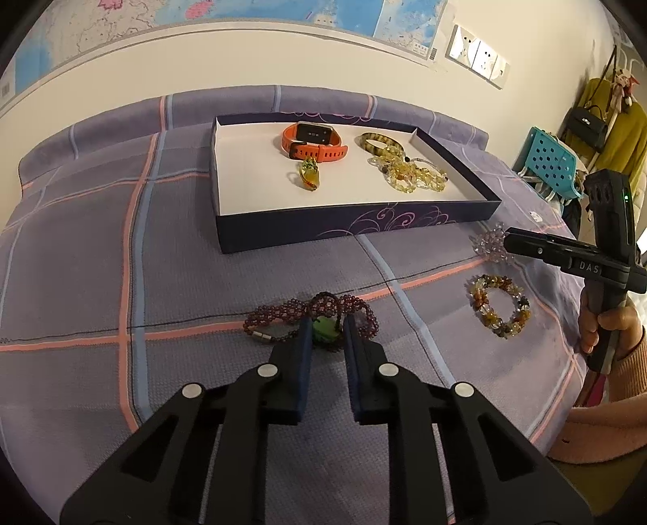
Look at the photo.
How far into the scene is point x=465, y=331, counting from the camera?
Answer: Around 14.9 centimeters
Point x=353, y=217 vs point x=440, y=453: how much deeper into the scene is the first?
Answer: Around 7.4 centimeters
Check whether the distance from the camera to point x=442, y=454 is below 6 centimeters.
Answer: No
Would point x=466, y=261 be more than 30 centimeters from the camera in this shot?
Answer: No
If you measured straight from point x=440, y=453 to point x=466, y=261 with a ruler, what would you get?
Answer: Around 15.8 centimeters
